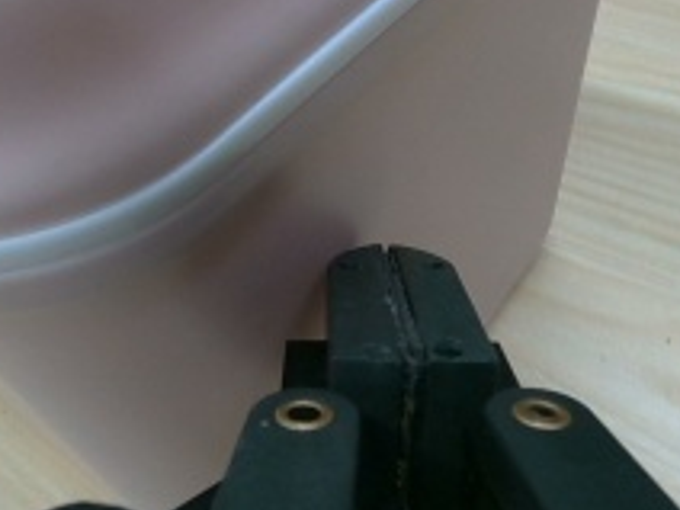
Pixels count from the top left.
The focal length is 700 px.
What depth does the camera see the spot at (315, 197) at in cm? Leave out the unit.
8.9

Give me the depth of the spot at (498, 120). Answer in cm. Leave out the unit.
13.8

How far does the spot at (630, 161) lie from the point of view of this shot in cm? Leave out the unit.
24.2

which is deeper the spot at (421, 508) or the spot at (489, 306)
spot at (489, 306)

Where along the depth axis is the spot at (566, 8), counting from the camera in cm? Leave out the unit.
13.9

